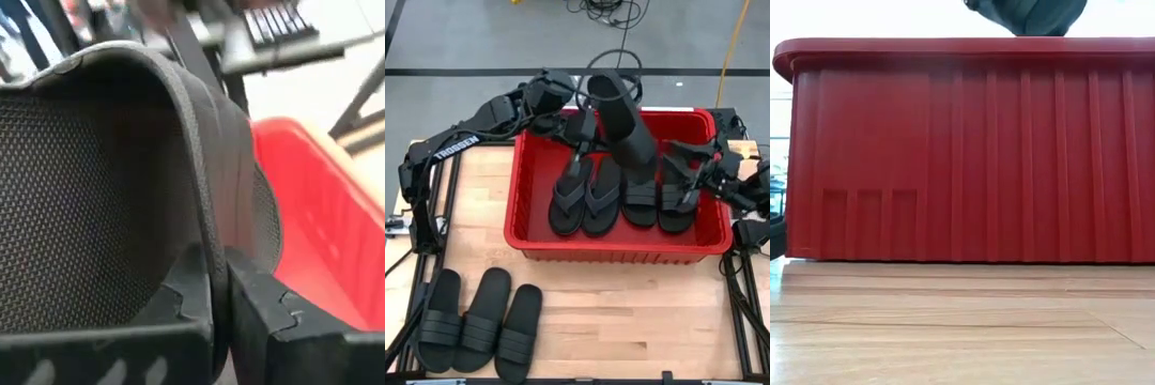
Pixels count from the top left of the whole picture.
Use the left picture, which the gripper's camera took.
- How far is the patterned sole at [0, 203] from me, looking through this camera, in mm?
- The patterned sole at [0, 203] sits about 124 millimeters away.
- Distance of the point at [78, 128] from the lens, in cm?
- Looks like 13.6 centimeters.
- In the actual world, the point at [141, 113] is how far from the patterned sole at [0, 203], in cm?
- Looks like 6.4 centimeters.
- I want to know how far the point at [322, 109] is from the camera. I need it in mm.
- That's 733 millimeters.
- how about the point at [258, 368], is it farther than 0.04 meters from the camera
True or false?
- true
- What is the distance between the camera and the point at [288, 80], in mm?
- It's 846 millimeters away.
